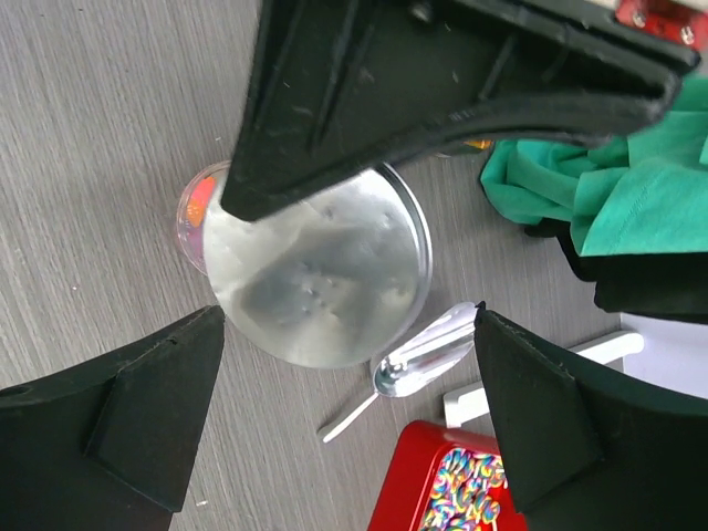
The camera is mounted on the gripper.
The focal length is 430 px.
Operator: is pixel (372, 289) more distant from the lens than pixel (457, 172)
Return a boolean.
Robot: false
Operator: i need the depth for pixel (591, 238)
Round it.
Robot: around 0.28 m
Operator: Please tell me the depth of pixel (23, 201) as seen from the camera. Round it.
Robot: around 0.27 m
